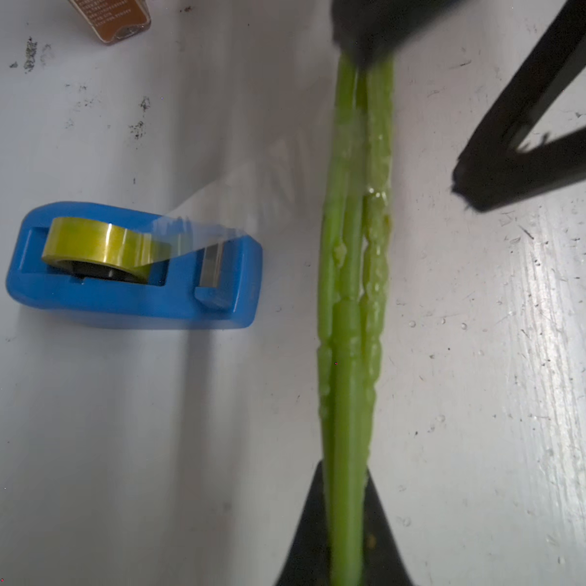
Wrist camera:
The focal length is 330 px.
estimated depth of the yellowish tape roll:
15.2 centimetres
